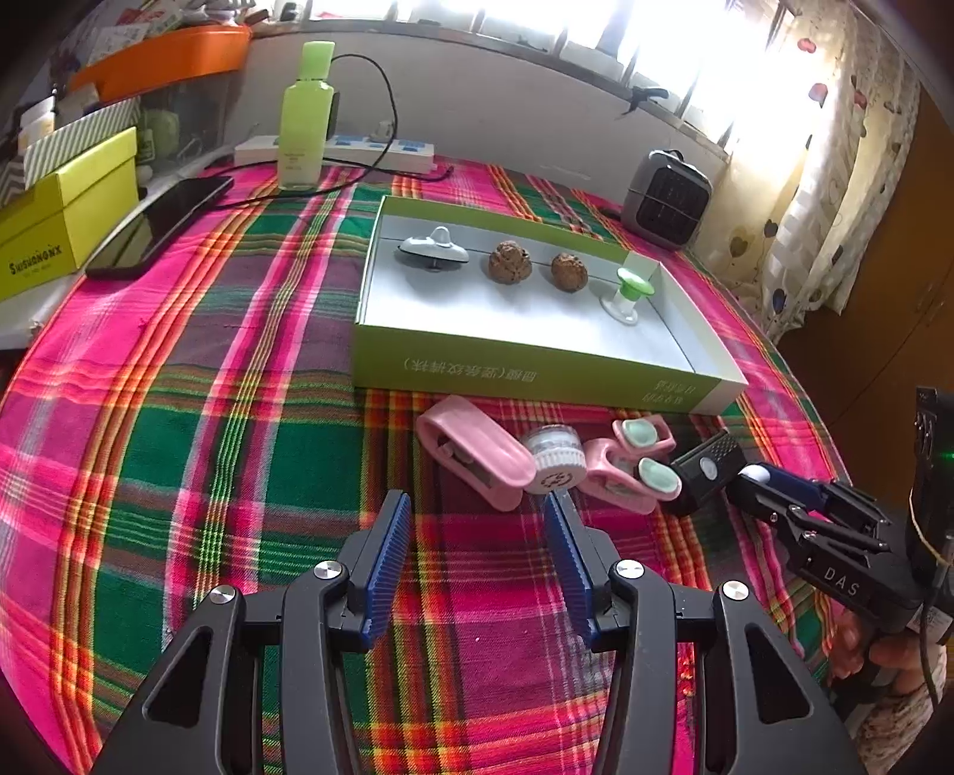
<question>Which is closer to the camera if you compare the green bottle at pixel (304, 118) and the power strip at pixel (333, 152)?</question>
<answer>The green bottle is closer to the camera.</answer>
<question>To grasp the pink case at pixel (471, 453), what opening width is needed?</question>
<answer>Just about 0.026m.</answer>
<question>What's nearer the camera in this picture, the green tray at pixel (537, 366) or the small white jar at pixel (557, 458)?</question>
<answer>The small white jar, by the look of it.</answer>
<question>Straight-line distance, the green bottle at pixel (304, 118) to the green tray at pixel (537, 366)?</question>
<answer>Close to 0.306m.</answer>
<question>What is the real-world size of the pink case at pixel (471, 453) at its longest?</question>
<answer>Looks like 0.045m.</answer>
